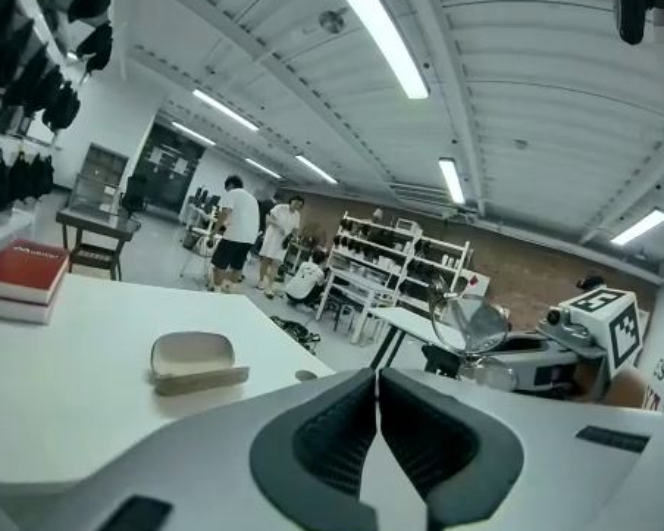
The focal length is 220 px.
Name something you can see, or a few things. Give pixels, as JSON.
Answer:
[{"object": "held glasses", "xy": [473, 327]}]

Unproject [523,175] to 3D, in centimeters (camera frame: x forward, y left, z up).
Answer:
(219.3, -256.5, 124.7)

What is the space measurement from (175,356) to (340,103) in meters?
3.29

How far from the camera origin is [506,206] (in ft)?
10.50

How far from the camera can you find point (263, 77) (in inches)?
99.70

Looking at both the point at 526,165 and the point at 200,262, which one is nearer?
the point at 526,165

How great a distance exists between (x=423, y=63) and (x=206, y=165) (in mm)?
4964

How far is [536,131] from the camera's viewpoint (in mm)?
1426

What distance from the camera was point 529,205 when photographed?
275.5 cm

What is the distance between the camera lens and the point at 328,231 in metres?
4.82

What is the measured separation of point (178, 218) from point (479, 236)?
675.0cm

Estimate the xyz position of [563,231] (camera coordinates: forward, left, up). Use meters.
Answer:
(2.763, -4.282, 0.633)

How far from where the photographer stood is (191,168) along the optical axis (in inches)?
187.02

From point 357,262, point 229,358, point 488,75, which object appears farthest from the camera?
point 357,262

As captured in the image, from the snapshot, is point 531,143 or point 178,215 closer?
point 531,143

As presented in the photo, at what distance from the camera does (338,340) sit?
268.1cm

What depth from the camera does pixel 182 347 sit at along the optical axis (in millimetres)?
392

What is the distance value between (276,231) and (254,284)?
3.371 ft
